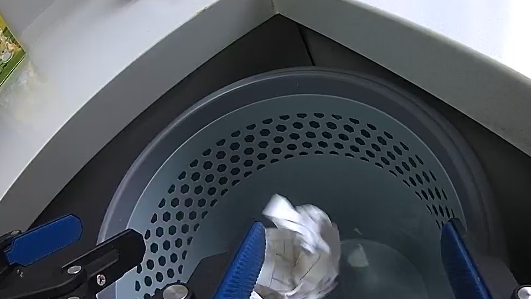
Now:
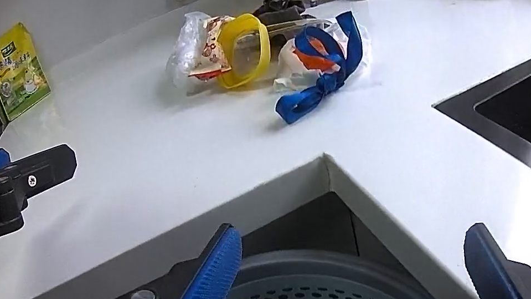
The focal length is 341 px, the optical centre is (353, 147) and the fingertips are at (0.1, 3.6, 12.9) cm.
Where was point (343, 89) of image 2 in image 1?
out of view
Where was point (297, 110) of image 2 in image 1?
out of view
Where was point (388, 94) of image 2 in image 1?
out of view
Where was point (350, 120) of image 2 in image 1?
out of view
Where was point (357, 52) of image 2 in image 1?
out of view
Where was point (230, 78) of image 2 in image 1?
out of view
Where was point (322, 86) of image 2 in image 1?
out of view
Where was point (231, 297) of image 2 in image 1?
[197, 147]
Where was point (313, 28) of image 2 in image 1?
out of view
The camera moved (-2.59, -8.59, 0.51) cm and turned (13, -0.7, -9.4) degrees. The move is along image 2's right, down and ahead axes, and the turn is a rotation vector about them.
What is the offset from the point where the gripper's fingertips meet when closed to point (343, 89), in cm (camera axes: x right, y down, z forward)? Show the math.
Same point in image 1: out of view, so can't triangulate
Depth ≈ 30.2 cm
Right of the camera = (x - centre x) * depth / focal length = (343 - 353) * 30.2 / 341 = -0.9 cm
Down from the camera = (y - centre y) * depth / focal length = (89 - 147) * 30.2 / 341 = -5.1 cm
Offset = (right, down, depth) - fingertips = (-0.9, -5.1, 30.2) - (0.1, 3.6, 12.9) = (-1.0, -8.7, 17.3) cm
Would the fingertips close on that exact spot? no
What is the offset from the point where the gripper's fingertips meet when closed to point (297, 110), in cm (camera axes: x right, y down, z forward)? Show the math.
Same point in image 1: out of view, so can't triangulate
Depth ≈ 26.4 cm
Right of the camera = (x - centre x) * depth / focal length = (297 - 353) * 26.4 / 341 = -4.3 cm
Down from the camera = (y - centre y) * depth / focal length = (110 - 147) * 26.4 / 341 = -2.9 cm
Offset = (right, down, depth) - fingertips = (-4.3, -2.9, 26.4) - (0.1, 3.6, 12.9) = (-4.4, -6.5, 13.5) cm
Would the fingertips close on that exact spot? no
